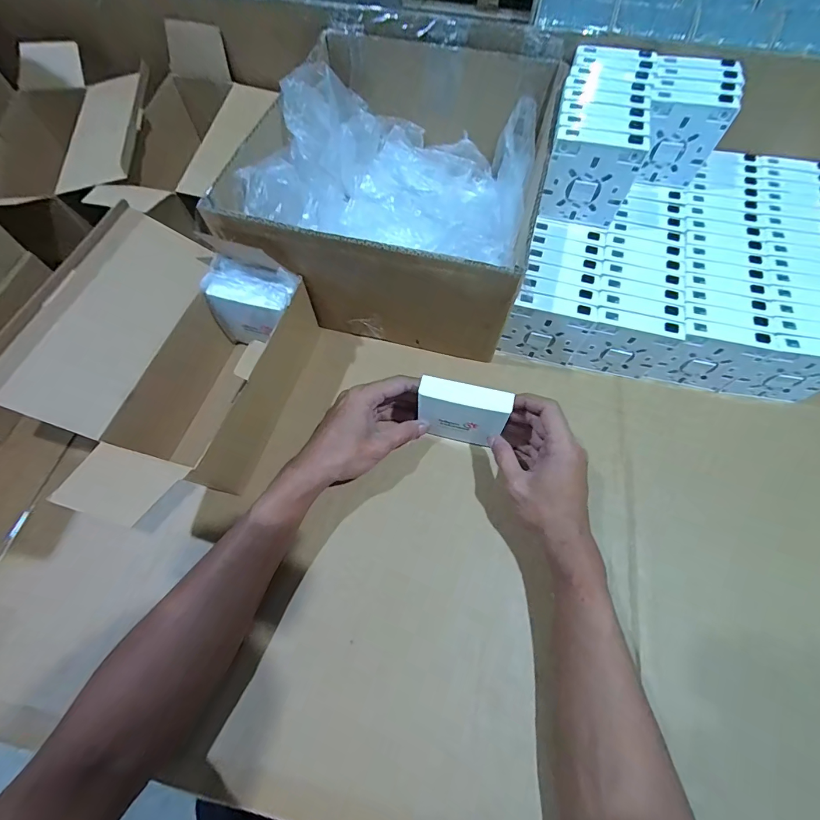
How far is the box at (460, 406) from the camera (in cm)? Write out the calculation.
Endpoints: (417, 401), (508, 420)
Physical size ≈ 9.2 cm
Apparent size = √((508 - 417)² + (420 - 401)²) = 93 px
Focal length ≈ 390 px
Distance = focal length · physical size / apparent size = 390 · 9.2 / 93 = 38.6 cm
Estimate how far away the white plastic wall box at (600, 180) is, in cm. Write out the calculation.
Endpoints: (539, 215), (648, 139)
Physical size ≈ 14.0 cm
Apparent size = √((648 - 539)² + (215 - 139)²) = 133 px
Distance = focal length · physical size / apparent size = 390 · 14.0 / 133 = 41.1 cm
